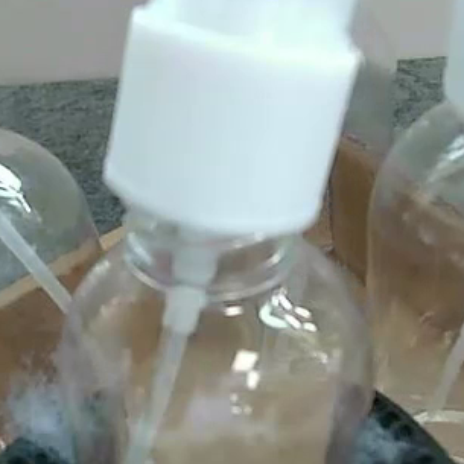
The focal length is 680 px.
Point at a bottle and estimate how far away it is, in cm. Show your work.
Pixel: (215, 346)
Edges: (73, 299), (352, 299)
Size in pixels = 352 - 73 = 279 px
Physical size ≈ 3.5 cm
Distance = focal length · physical size / size in pixels = 680 · 3.5 / 279 = 8.5 cm
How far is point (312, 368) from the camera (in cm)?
8.1
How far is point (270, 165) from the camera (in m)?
0.06
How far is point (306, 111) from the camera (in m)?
0.06
